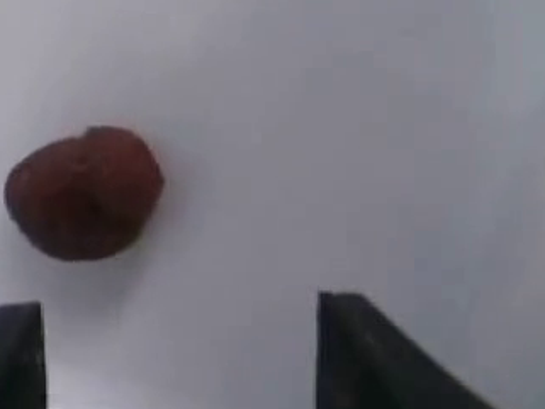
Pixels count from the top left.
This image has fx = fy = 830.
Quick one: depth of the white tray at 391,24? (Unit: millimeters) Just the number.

151

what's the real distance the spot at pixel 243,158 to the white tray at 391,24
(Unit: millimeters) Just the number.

36

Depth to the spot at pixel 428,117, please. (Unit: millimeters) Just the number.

156

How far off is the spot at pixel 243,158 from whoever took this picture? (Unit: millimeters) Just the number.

159

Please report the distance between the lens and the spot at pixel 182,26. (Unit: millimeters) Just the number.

153

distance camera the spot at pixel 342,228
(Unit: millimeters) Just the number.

162

